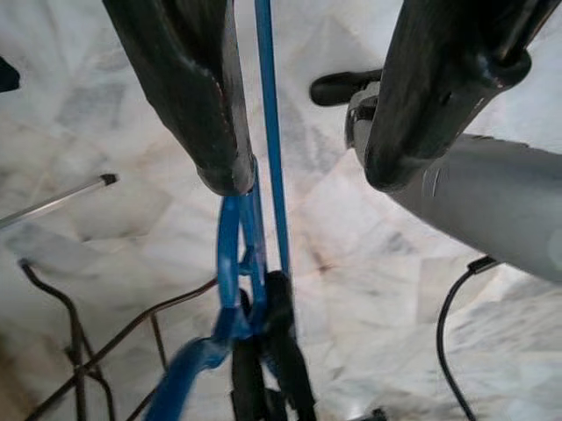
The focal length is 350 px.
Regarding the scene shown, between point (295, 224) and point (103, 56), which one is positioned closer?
point (103, 56)

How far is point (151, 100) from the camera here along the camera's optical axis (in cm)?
6.6

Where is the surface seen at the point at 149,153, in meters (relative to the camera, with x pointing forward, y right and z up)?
(0.856, -0.322, 0.150)

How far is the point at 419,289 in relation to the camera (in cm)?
115.0

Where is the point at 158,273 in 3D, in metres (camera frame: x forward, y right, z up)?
(1.076, -0.378, -0.181)

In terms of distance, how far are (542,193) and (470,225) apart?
5.0 centimetres

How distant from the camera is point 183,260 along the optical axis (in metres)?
1.049

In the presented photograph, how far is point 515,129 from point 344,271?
59.4 centimetres

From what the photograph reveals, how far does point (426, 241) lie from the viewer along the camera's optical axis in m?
1.031

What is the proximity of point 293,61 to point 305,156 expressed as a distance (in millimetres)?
221

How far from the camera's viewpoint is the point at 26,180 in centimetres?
90.4

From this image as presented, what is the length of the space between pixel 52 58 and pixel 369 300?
3.583ft

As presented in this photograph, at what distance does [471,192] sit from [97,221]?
97.1cm

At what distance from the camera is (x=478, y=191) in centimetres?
23.1

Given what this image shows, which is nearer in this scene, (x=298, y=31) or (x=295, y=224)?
(x=298, y=31)

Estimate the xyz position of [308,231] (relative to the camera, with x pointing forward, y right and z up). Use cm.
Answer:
(99.6, 7.9, -4.9)

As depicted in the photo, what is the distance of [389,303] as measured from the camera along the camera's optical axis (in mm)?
1189

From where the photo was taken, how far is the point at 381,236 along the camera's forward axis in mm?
1019

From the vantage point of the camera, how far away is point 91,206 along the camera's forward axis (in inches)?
36.98

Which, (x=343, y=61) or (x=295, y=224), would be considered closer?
(x=343, y=61)

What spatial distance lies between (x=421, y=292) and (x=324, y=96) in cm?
75.0
